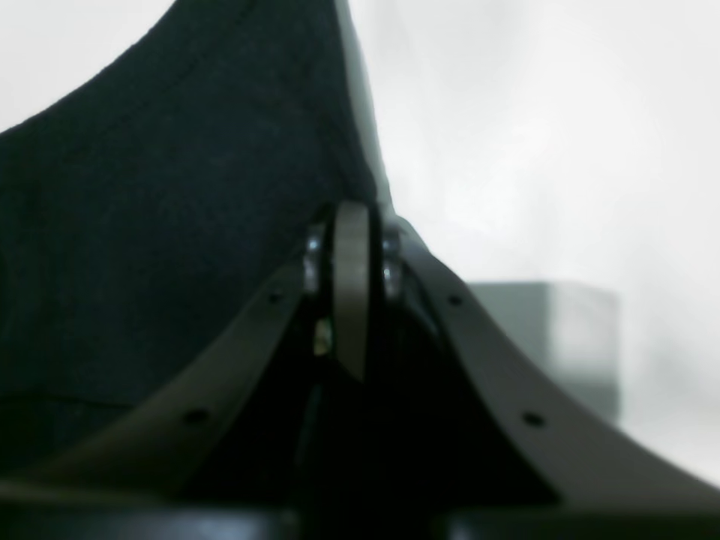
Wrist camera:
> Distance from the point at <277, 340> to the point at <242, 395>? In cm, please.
1.5 cm
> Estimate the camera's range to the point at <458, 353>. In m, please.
0.070 m
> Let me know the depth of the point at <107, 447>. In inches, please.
2.1 in
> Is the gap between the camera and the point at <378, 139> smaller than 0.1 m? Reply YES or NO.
NO
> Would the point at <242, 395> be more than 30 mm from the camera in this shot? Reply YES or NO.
YES
